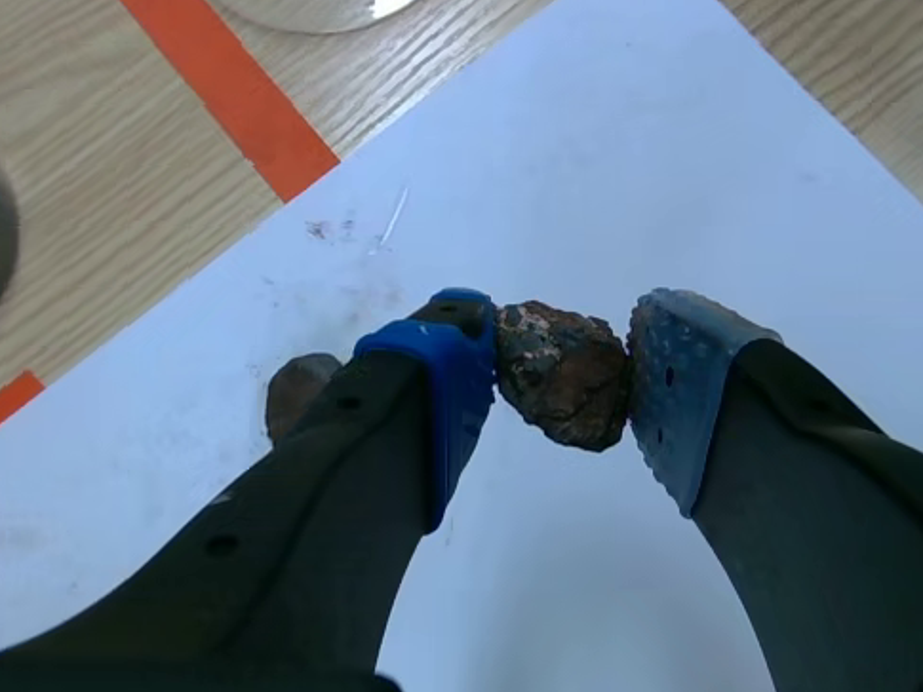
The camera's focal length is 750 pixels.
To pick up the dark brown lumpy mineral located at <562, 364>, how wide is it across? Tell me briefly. About 2.3 cm across.
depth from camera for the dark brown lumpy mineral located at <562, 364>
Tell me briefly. I'd estimate 12.7 cm.
